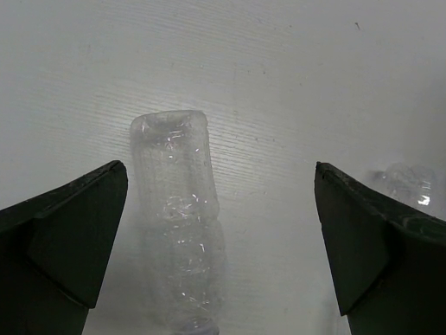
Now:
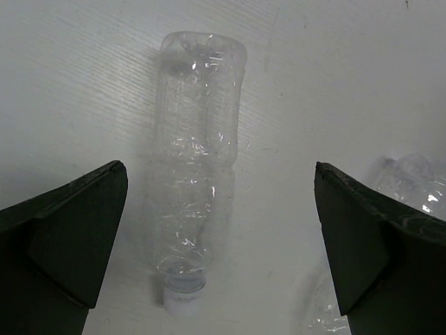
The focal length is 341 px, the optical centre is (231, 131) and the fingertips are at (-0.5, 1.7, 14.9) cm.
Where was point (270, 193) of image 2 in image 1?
[266, 233]
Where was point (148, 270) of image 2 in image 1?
[164, 331]
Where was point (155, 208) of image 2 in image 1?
[155, 273]
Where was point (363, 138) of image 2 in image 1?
[346, 158]
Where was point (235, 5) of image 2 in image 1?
[194, 73]
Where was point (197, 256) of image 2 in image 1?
[201, 310]
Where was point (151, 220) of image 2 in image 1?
[155, 284]
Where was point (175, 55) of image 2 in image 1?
[147, 132]
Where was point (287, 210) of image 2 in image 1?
[286, 245]
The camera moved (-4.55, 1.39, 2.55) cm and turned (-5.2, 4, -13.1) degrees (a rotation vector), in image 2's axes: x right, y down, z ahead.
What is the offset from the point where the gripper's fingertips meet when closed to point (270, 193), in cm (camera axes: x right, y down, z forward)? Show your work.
Same point in image 1: (266, 233)
Lens distortion: small
Corrected for the turn = (266, 233) rotated by (5.2, -4, 13.1) degrees = (222, 203)
Shift in x = 222 - 270 = -48 px
Pixels from centre = 222 - 231 = -9 px
Depth = (focal length * move right - pixels from centre * move ahead) / shift = (341 * (-4.55) - (-9) * 2.55) / (-48) = (-1551.55 - (-22.95)) / (-48) = -1528.6 / (-48) = 31.8 cm
Right of the camera = (x - centre x) * depth / focal length = (270 - 231) * 31.8 / 341 = 3.6 cm
Down from the camera = (y - centre y) * depth / focal length = (193 - 131) * 31.8 / 341 = 5.8 cm
Offset = (right, down, depth) - fingertips = (3.6, 5.8, 31.8) - (-0.5, 1.7, 14.9) = (4.1, 4.1, 16.9) cm
Between the fingers? no
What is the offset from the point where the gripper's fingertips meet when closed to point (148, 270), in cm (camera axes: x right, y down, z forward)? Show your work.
Same point in image 1: (164, 331)
Lens distortion: small
Corrected for the turn = (164, 331) rotated by (5.2, -4, 13.1) degrees = (103, 273)
Shift in x = 103 - 148 = -45 px
Pixels from centre = 103 - 231 = -128 px
Depth = (focal length * move right - pixels from centre * move ahead) / shift = (341 * (-4.55) - (-128) * 2.55) / (-45) = (-1551.55 - (-326.4)) / (-45) = -1225.15 / (-45) = 27.2 cm
Right of the camera = (x - centre x) * depth / focal length = (148 - 231) * 27.2 / 341 = -6.6 cm
Down from the camera = (y - centre y) * depth / focal length = (270 - 131) * 27.2 / 341 = 11.1 cm
Offset = (right, down, depth) - fingertips = (-6.6, 11.1, 27.2) - (-0.5, 1.7, 14.9) = (-6.1, 9.4, 12.3) cm
Between the fingers? no
